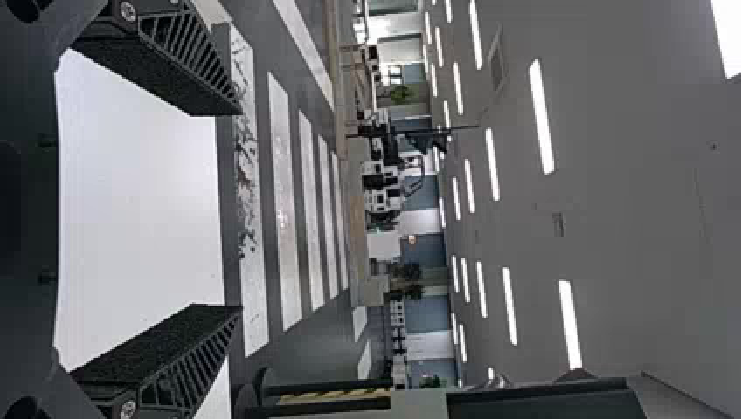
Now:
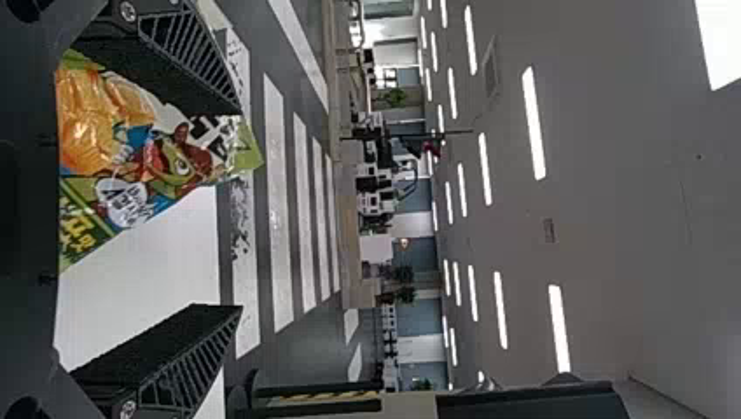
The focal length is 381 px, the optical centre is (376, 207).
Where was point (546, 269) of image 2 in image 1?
[556, 265]
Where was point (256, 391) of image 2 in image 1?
[265, 390]
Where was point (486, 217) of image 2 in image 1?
[494, 212]
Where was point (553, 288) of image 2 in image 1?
[563, 284]
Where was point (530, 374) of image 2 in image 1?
[541, 371]
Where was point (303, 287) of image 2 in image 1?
[311, 285]
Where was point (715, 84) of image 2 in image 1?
[730, 72]
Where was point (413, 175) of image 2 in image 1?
[420, 171]
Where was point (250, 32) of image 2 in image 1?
[254, 31]
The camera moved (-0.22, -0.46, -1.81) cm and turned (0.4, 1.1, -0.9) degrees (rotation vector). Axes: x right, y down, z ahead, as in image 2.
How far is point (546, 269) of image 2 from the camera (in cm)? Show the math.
Same point in image 1: (556, 265)
Lens distortion: small
With the camera's turn undone = (556, 265) rotated by (-0.4, -1.1, 0.9) degrees = (546, 270)
Disparity in y = 270 - 269 = 1 px, too small to triangulate
Depth ≈ 424.0 cm
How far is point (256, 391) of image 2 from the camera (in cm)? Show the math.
Same point in image 1: (265, 390)
Lens distortion: small
With the camera's turn undone = (265, 390) rotated by (-0.4, -1.1, 0.9) degrees = (254, 393)
Disparity in x = 254 - 256 = -2 px, too small to triangulate
Depth ≈ 254.8 cm
